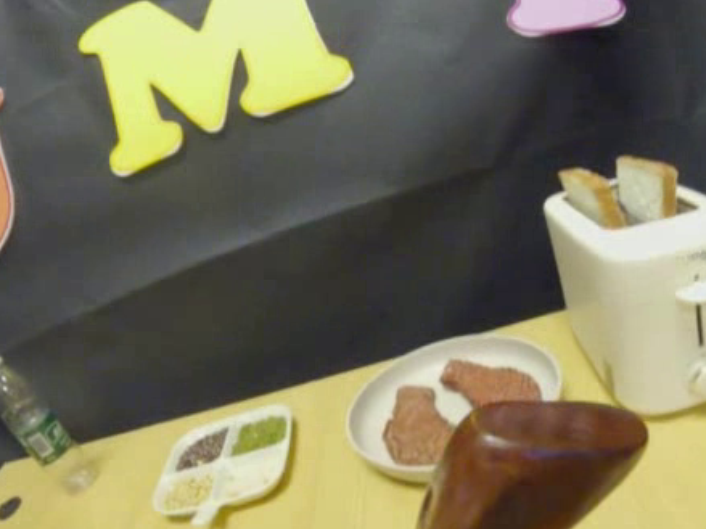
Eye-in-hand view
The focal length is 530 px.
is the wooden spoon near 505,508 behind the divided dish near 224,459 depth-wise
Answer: No
